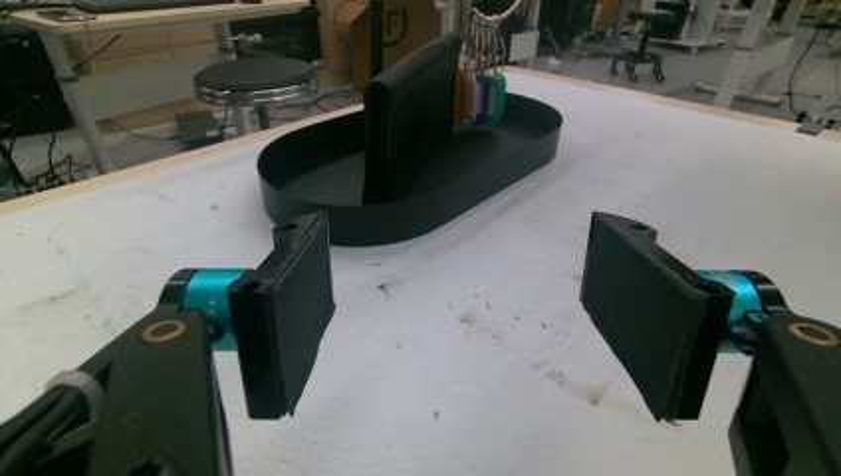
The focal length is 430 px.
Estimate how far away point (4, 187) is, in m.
1.21
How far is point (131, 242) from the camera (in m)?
0.27
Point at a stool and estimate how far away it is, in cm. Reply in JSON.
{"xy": [252, 82], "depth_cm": 103.8}
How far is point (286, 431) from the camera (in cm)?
17.0
